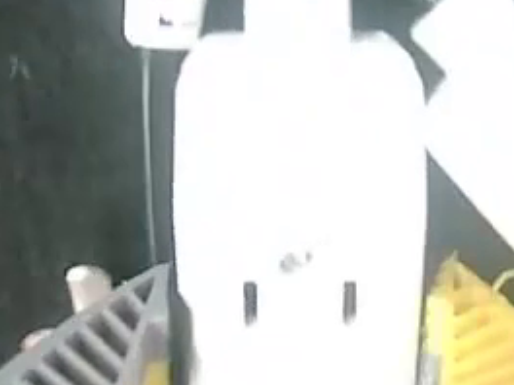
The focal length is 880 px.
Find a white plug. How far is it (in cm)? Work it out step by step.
Pixel: (300, 113)
Opposite edges: (174, 207), (423, 207)
Size in pixels = 423 - 174 = 249 px
Physical size ≈ 2.9 cm
Distance = focal length × physical size / size in pixels = 880 × 2.9 / 249 = 10.2 cm
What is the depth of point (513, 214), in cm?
9.5
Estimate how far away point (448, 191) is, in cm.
11.9
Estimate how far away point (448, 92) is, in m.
0.09
